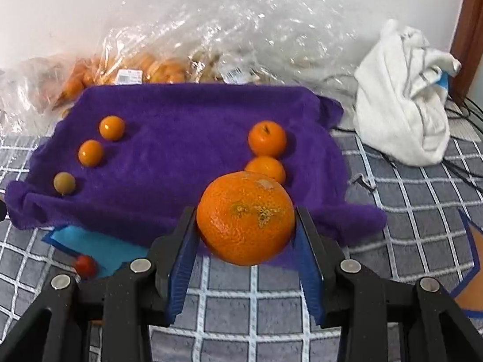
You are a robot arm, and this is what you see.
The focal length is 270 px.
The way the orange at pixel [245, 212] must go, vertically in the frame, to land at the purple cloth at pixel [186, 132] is up.
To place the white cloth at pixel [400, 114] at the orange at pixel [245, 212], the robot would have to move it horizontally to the left in the image.
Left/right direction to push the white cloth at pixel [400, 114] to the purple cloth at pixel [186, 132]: left.
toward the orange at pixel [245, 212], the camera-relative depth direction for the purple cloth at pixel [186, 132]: closer
